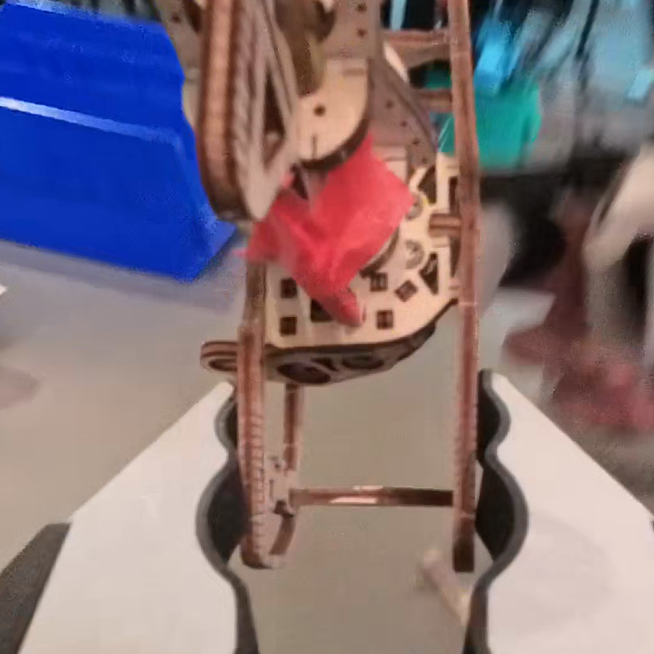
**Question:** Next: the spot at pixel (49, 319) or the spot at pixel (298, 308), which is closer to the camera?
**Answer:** Pretty sure it's the spot at pixel (298, 308).

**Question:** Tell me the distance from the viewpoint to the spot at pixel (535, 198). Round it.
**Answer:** Maybe 26 centimetres.

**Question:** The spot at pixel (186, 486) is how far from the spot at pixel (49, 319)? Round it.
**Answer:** Around 37 centimetres, point to point.

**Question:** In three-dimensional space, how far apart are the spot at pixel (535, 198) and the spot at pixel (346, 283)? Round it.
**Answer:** They're about 17 centimetres apart.

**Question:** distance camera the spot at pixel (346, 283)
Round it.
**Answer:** That's 11 centimetres.

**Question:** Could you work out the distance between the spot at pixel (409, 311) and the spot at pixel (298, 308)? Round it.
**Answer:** approx 2 centimetres

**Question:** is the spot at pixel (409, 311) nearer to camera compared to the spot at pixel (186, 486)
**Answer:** Nope

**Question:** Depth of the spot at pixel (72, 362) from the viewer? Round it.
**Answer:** I'd say 40 centimetres.

